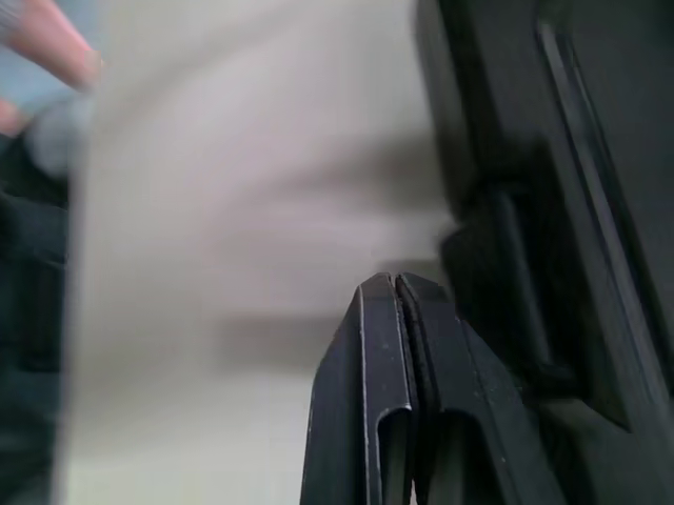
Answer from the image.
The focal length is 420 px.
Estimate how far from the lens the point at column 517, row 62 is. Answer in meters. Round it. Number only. 0.09
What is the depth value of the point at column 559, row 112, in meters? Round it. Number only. 0.08
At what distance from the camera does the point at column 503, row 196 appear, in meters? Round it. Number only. 0.08
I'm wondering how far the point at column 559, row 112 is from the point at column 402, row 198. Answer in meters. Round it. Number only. 0.04
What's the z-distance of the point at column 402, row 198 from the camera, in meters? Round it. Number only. 0.11
